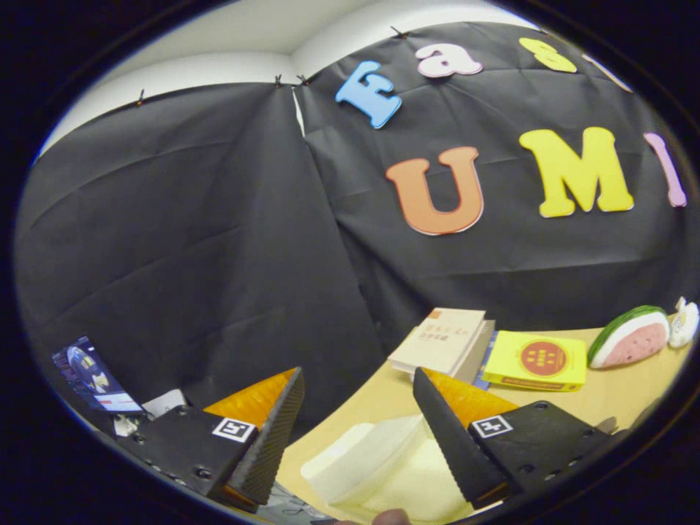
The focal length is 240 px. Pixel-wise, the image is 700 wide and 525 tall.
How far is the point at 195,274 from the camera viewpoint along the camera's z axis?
0.651 meters

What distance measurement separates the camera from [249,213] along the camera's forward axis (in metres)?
0.752

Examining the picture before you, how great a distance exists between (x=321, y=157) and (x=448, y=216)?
0.576 meters

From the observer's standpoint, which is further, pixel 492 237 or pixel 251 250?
pixel 251 250

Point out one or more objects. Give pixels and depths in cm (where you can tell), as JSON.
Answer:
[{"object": "pale storage box", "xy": [375, 459]}, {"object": "table", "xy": [394, 397], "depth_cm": 52.8}]

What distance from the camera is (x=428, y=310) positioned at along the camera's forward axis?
2.894ft

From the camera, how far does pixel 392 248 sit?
872 mm

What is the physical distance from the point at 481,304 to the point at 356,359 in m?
0.627

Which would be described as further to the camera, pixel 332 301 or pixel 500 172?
pixel 332 301

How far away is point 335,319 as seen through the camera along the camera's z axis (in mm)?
951

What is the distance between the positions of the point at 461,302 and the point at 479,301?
66 millimetres

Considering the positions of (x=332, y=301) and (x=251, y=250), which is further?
(x=332, y=301)

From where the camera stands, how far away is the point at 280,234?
822 millimetres

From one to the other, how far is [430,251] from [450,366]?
485 mm

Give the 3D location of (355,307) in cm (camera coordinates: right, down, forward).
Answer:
(2.3, 22.3, 100.6)

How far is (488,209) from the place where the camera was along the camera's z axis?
623mm

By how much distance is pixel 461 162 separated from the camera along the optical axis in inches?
24.59

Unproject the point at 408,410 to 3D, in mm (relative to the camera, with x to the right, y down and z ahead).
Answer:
(140, 424, 461)
